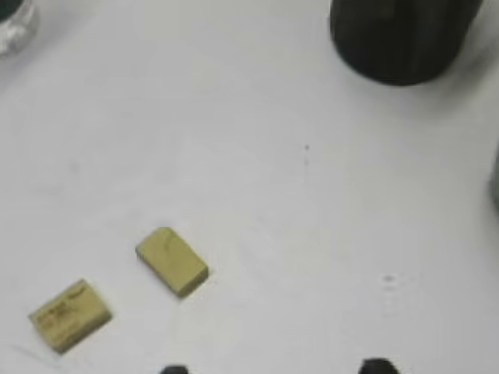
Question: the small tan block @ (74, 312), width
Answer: approx. 3.2 cm

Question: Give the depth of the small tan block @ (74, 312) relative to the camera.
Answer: approx. 33.9 cm

